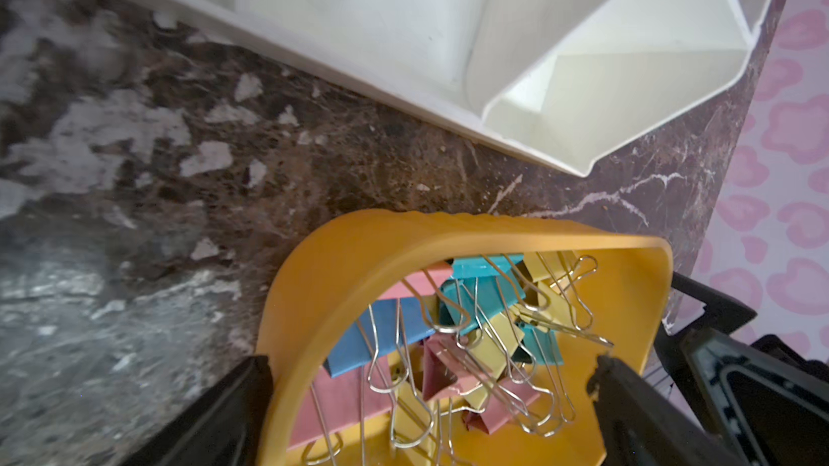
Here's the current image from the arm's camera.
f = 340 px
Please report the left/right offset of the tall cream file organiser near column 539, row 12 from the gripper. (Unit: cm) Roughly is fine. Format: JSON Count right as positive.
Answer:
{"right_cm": 3}
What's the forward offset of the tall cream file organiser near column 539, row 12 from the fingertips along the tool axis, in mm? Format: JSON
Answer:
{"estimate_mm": 58}
